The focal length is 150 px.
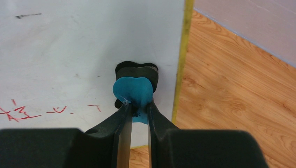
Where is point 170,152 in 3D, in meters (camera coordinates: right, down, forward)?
(0.005, 0.015, 0.033)

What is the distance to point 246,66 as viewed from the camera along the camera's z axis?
1.060ft

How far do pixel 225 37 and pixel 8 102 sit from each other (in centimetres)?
38.0

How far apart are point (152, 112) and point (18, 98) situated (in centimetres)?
13.3

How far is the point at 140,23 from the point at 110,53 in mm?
35

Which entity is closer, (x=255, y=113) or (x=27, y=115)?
(x=27, y=115)

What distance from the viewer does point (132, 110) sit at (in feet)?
0.415

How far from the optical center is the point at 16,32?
0.100m

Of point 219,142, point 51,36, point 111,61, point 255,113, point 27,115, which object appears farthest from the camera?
point 255,113

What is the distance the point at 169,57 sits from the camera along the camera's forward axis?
0.133m

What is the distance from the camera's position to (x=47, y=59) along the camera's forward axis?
0.117 meters

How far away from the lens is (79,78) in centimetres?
13.6

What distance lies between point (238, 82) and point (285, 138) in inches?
5.93

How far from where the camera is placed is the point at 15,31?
9.9 cm

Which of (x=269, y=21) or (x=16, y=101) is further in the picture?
(x=269, y=21)

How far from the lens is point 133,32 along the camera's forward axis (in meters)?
0.111

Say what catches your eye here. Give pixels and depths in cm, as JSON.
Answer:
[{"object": "blue eraser", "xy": [134, 89], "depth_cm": 12.0}]

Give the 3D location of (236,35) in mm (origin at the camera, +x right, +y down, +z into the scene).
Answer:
(200, -105, 330)
